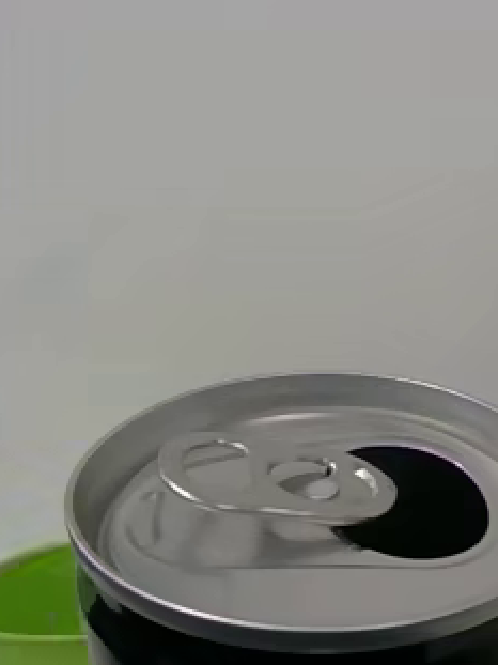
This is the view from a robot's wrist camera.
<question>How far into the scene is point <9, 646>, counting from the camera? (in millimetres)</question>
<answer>roughly 447 mm</answer>
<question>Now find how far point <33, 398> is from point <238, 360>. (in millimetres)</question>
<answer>roughly 257 mm</answer>
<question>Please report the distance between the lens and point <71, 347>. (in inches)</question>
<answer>roughly 25.8 in</answer>
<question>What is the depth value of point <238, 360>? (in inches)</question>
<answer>roughly 20.7 in</answer>
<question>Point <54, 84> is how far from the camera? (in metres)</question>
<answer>roughly 0.622 m</answer>
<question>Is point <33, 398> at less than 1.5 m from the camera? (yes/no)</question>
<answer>yes</answer>
